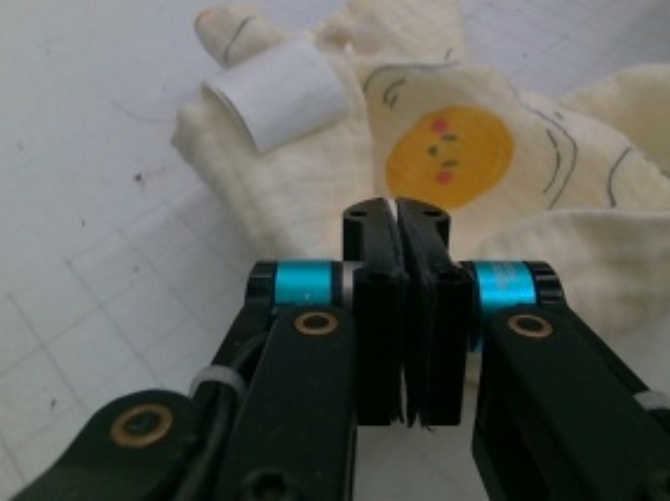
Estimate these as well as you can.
**Question:** Does the cloth seen at 650,179 come after or before the image centre in a left-to-right scan?
**Answer:** after

**Question:** Moving the cloth seen at 650,179 away from the photo's centre by pushing: which side is the pusher on, right or left?
**Answer:** left

